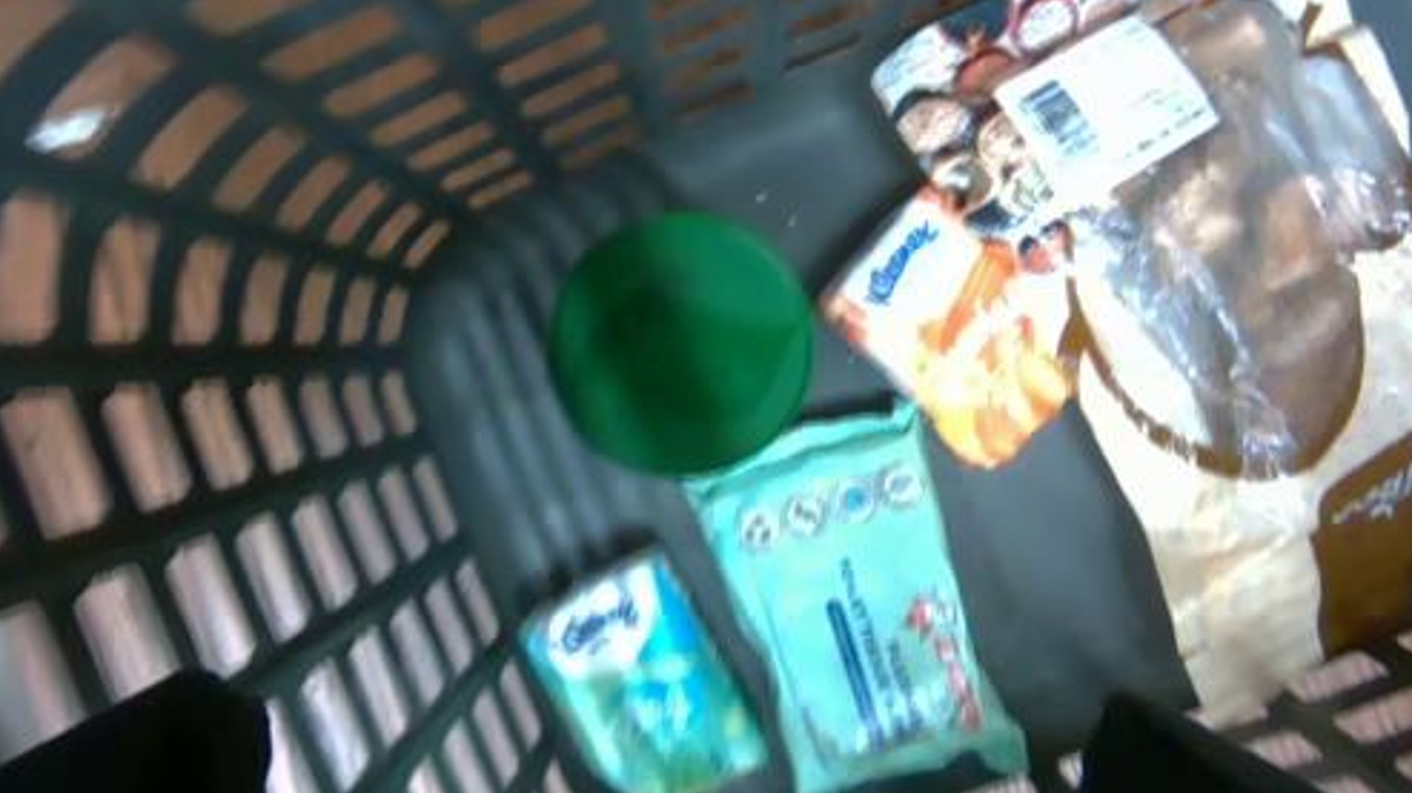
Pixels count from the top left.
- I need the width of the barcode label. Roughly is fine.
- roughly 50 millimeters
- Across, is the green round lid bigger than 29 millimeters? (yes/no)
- yes
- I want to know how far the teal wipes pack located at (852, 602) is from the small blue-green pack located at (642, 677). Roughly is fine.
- roughly 69 millimeters
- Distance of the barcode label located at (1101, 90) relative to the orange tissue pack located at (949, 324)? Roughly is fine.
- roughly 75 millimeters
